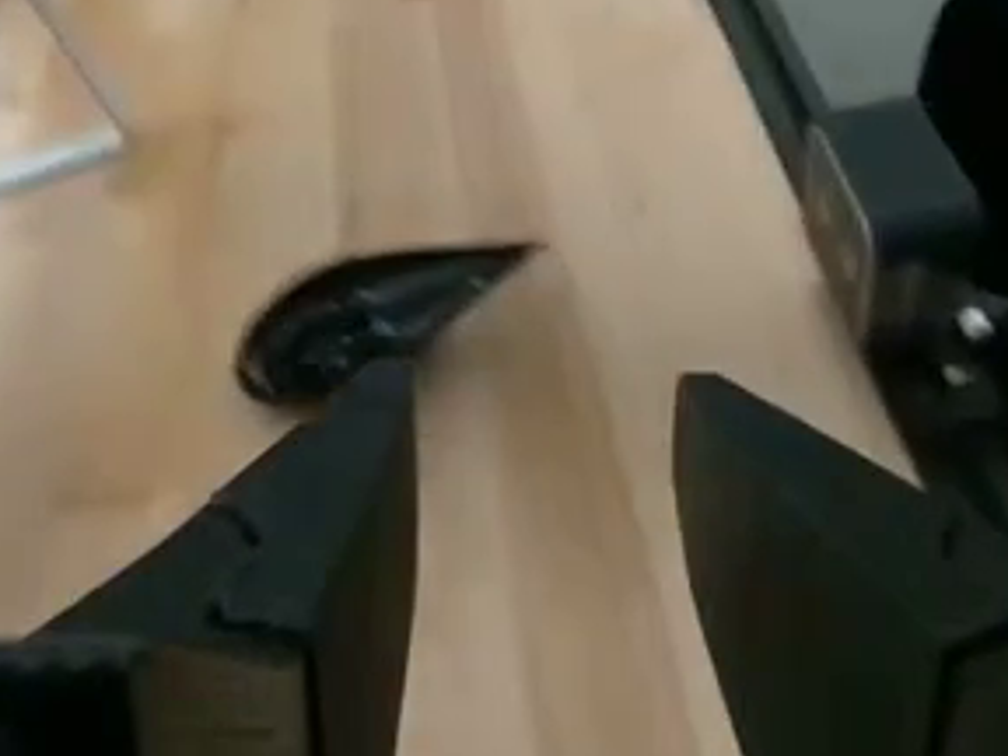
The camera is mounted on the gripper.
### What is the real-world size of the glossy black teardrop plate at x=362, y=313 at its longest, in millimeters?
95 mm

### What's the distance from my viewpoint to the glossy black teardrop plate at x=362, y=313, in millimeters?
327 mm

